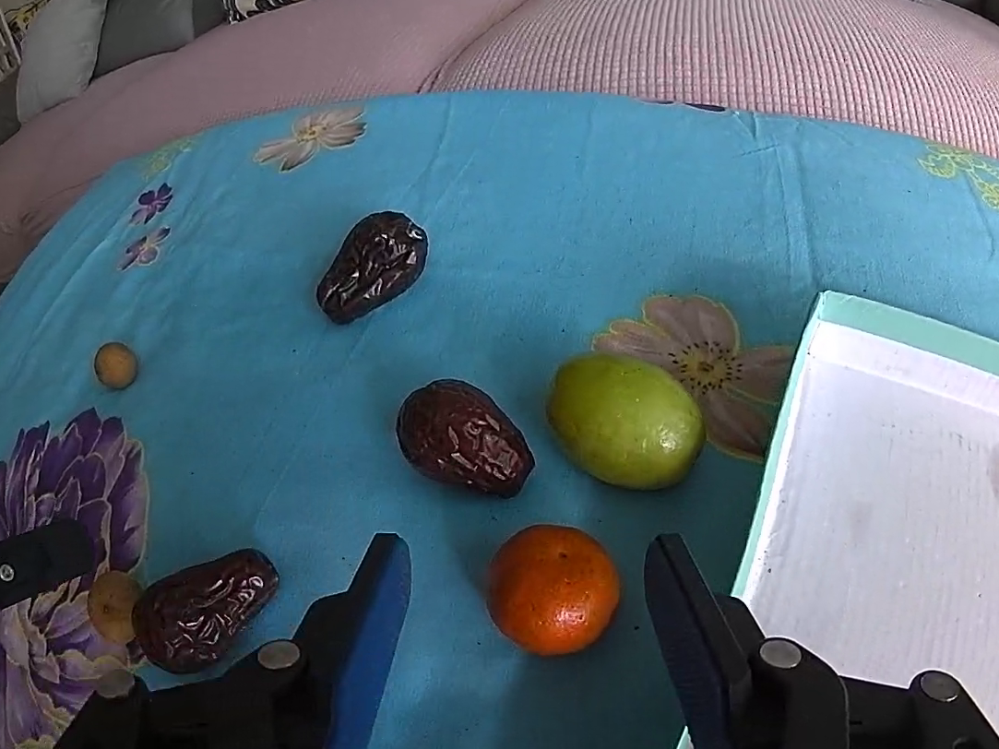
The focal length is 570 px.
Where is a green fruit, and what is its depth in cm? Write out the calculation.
Pixel: (619, 414)
Edge pixels: (548, 401), (703, 442)
Apparent size = sqrt((703 - 548)^2 + (442 - 401)^2) = 160 px
Real size: about 4.8 cm
Distance = focal length * real size / apparent size = 570 * 4.8 / 160 = 17.1 cm
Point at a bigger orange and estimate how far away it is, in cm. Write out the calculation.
Pixel: (553, 581)
Edge pixels: (487, 590), (619, 590)
Apparent size = 619 - 487 = 132 px
Real size: about 3.4 cm
Distance = focal length * real size / apparent size = 570 * 3.4 / 132 = 14.7 cm
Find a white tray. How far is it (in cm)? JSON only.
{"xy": [947, 515], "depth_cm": 14.5}
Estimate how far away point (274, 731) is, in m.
0.06
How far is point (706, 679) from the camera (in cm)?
7.6
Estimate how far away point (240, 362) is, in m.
0.23
